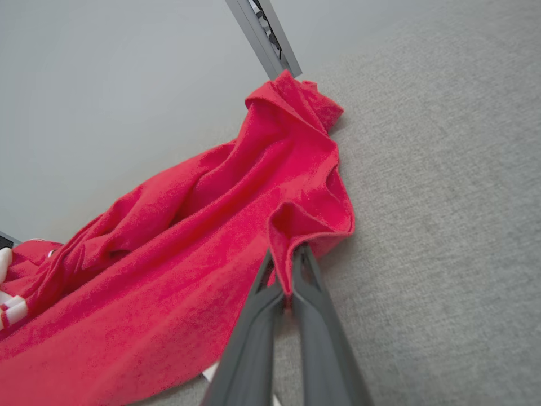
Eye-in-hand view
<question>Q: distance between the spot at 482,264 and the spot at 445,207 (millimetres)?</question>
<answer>roughly 29 millimetres</answer>
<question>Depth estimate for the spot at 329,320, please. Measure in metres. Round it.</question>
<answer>roughly 0.07 metres</answer>
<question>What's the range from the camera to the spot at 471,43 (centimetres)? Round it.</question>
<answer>roughly 18 centimetres</answer>
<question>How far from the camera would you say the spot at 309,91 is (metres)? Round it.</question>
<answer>roughly 0.18 metres</answer>
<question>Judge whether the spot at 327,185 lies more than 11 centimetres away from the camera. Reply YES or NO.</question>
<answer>YES</answer>
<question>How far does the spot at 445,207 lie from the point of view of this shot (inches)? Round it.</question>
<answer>roughly 5 inches</answer>
